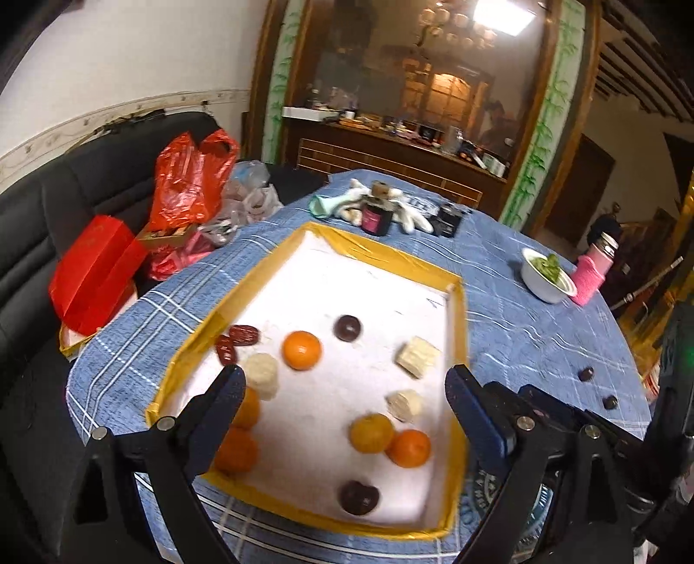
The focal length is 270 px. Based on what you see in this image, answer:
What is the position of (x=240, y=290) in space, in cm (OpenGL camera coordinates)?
(-10.2, 0.2, -24.5)

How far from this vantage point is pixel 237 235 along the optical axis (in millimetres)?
380

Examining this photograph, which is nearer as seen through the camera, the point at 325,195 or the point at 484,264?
the point at 484,264

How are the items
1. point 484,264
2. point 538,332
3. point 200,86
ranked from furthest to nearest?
point 200,86 → point 484,264 → point 538,332

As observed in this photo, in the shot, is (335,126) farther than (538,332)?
Yes

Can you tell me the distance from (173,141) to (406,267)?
33.21 inches

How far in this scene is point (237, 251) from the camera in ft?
1.035

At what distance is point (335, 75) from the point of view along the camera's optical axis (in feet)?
3.775

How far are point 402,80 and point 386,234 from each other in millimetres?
1193

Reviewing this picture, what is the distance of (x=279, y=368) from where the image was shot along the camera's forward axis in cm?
23.0

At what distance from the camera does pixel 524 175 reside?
110.2 centimetres

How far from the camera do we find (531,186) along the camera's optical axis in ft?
3.662

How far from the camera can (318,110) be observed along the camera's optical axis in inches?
43.00

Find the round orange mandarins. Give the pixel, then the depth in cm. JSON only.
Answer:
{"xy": [302, 349], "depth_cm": 21.9}

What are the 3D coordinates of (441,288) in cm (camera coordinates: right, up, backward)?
(13.3, 0.5, -35.6)

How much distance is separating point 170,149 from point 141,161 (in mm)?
275

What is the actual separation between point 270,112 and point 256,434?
1711 mm

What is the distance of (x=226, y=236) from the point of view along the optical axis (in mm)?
765
